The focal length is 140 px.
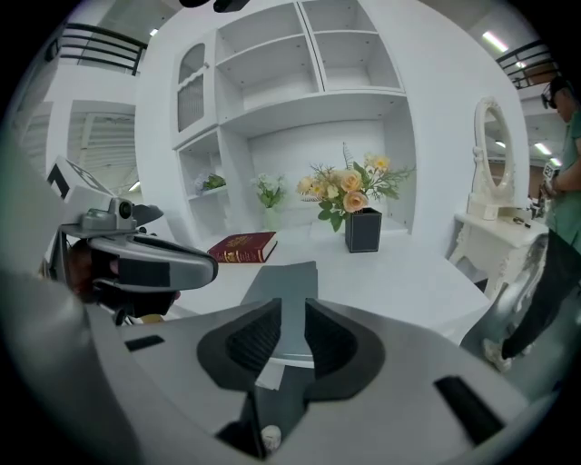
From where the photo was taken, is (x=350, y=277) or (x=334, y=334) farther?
(x=350, y=277)

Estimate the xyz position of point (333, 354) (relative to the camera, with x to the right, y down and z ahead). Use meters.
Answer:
(0.025, 0.076, 0.066)

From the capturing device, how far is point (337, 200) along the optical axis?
0.828 ft

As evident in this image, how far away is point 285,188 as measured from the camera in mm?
578

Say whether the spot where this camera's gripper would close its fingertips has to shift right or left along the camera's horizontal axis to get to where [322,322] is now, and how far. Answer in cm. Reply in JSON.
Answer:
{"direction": "right", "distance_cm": 2.6}

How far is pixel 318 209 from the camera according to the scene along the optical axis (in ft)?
2.329

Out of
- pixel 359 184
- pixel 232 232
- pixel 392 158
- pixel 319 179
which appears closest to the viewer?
pixel 359 184

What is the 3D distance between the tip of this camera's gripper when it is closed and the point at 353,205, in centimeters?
19.7

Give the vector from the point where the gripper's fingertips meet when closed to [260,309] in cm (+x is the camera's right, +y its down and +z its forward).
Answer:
(-1.6, 0.2, -1.8)

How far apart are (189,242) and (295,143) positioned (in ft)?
3.715

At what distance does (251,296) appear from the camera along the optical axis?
26.5cm

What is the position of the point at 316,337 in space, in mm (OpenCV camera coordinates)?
(17, 78, 85)

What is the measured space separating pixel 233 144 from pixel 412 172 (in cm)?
72.5

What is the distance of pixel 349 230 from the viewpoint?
1.237 feet

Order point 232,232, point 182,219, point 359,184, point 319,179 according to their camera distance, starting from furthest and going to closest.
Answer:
1. point 182,219
2. point 232,232
3. point 319,179
4. point 359,184

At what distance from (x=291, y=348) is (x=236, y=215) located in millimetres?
515

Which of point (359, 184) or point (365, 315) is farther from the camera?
point (359, 184)

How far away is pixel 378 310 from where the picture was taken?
201 millimetres

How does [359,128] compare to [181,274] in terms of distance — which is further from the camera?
[359,128]

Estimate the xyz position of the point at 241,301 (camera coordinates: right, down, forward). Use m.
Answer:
(-0.106, 0.144, 0.250)

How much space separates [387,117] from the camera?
0.431m

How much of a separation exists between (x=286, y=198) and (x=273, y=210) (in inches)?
5.19

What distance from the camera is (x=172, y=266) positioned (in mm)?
80

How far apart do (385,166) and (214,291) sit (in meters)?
0.453

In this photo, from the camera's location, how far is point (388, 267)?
300 millimetres

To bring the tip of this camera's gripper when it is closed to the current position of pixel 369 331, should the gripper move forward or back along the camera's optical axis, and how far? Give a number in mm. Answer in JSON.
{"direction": "back", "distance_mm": 53}

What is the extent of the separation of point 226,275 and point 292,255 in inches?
8.28
